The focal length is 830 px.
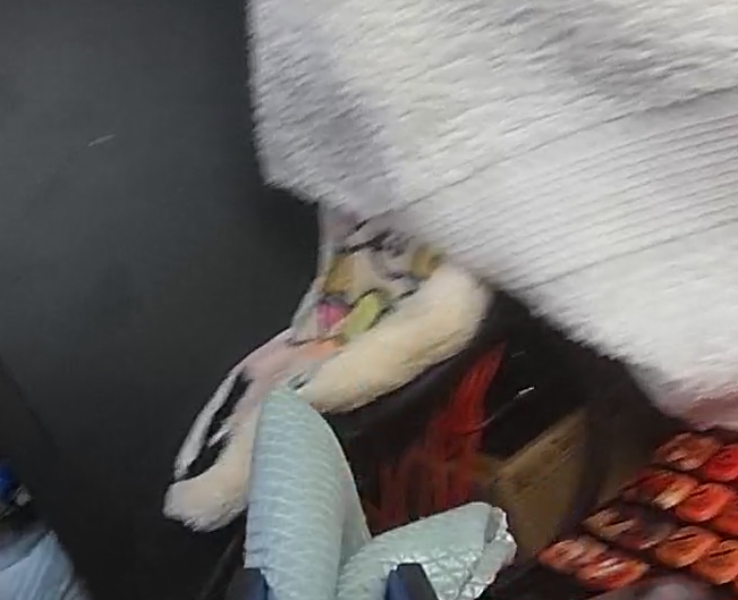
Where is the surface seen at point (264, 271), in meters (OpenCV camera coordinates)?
(-0.051, -0.014, 0.417)

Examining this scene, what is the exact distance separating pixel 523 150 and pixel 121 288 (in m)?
0.214

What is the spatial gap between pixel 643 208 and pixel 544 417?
0.103m

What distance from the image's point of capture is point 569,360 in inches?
12.38

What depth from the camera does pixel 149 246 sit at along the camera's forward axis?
1.301 ft

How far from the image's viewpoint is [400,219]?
0.966ft

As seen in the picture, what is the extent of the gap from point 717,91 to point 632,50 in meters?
0.027

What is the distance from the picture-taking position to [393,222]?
300 millimetres

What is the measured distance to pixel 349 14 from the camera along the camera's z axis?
0.890 ft

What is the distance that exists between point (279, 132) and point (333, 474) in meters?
0.200

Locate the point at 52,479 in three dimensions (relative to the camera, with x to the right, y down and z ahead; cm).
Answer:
(-15.2, 8.4, 37.9)

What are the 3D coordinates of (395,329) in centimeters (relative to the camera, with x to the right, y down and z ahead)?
(0.9, 1.0, 27.7)

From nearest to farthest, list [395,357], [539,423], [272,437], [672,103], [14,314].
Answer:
[272,437] → [672,103] → [395,357] → [539,423] → [14,314]

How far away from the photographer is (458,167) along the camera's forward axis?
0.893ft

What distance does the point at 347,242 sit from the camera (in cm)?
35.9

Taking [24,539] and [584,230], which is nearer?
[584,230]

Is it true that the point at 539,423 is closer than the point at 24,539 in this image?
Yes

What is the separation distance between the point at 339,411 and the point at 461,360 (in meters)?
0.056

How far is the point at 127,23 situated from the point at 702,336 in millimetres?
307

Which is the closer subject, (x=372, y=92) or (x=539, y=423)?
(x=372, y=92)

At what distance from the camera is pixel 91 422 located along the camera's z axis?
1.259 ft

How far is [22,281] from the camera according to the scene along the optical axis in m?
0.374

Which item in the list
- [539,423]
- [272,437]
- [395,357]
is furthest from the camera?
[539,423]
